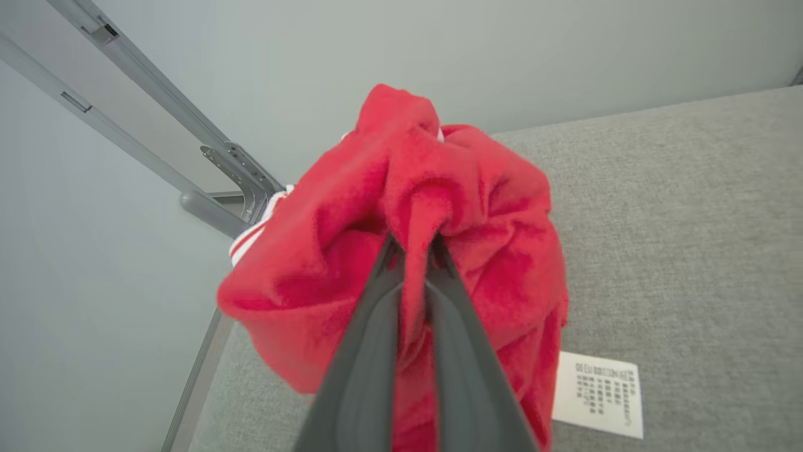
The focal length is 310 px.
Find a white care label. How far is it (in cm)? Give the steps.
Location: (598, 392)
Edge pixels: (596, 429), (608, 359)
Size in pixels = √((608 − 596)² + (429 − 359)²) = 71 px
Physical size ≈ 2.6 cm
Depth = focal length × physical size ÷ size in pixels = 310 × 2.6 ÷ 71 = 11.4 cm
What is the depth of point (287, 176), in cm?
69.2
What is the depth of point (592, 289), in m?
0.138
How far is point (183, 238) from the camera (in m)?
0.535
